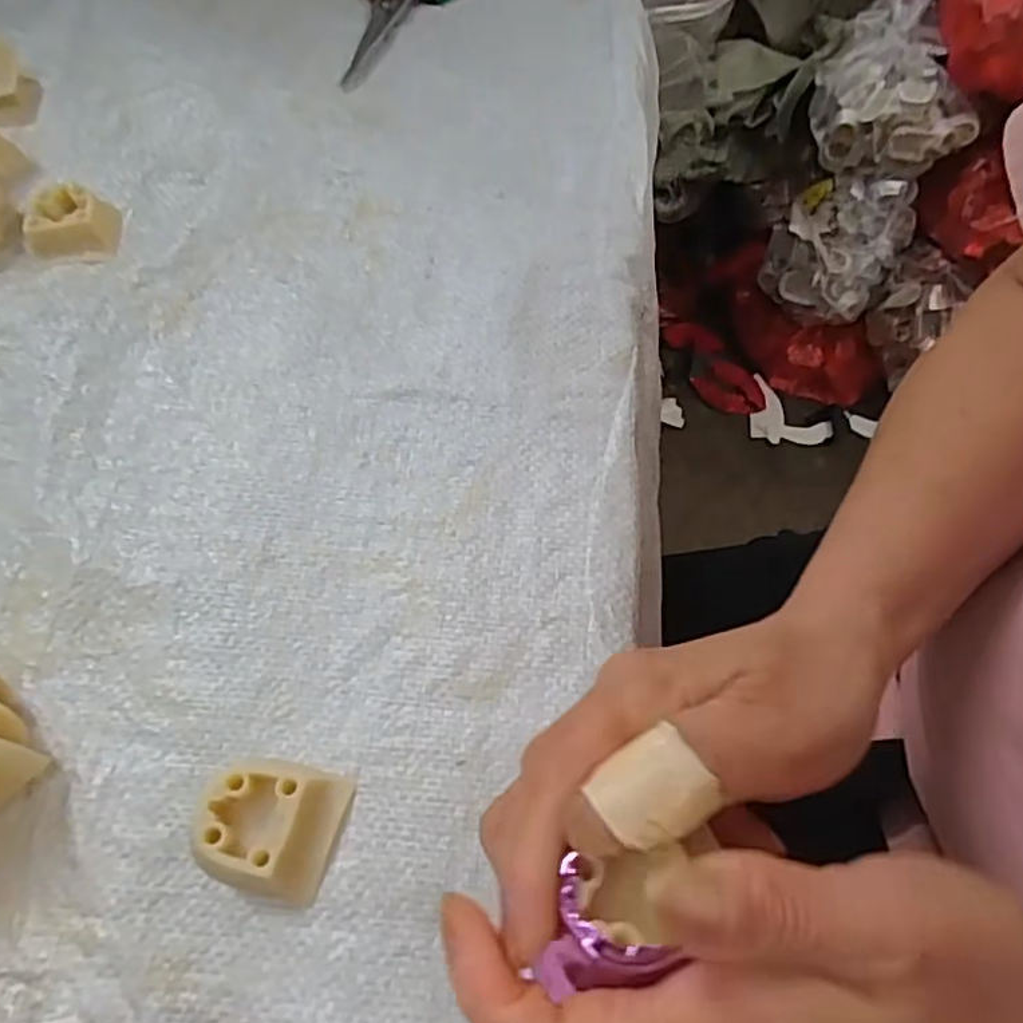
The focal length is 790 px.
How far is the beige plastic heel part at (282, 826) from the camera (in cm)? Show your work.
Opposite edges: (199, 804), (336, 848)
Real size ≈ 4.5 cm
Apparent size = √((336 − 199)² + (848 − 804)²) = 144 px
Depth = focal length × real size ÷ apparent size = 790 × 4.5 ÷ 144 = 24.7 cm
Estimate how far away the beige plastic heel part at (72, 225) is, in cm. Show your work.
Opposite edges: (21, 220), (122, 220)
Real size ≈ 4.8 cm
Apparent size = 122 − 21 = 101 px
Depth = focal length × real size ÷ apparent size = 790 × 4.8 ÷ 101 = 37.5 cm
